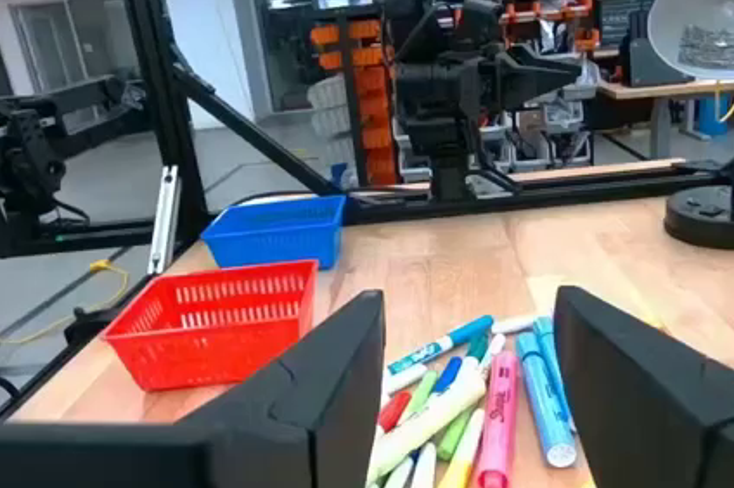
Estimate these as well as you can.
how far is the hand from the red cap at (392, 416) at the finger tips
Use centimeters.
28.4 cm.
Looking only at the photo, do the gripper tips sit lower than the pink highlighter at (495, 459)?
No.
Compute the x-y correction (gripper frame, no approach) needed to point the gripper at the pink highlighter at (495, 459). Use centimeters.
Right 3.6 cm, down 18.3 cm.
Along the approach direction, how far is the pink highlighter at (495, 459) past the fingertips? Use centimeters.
14.7 cm.
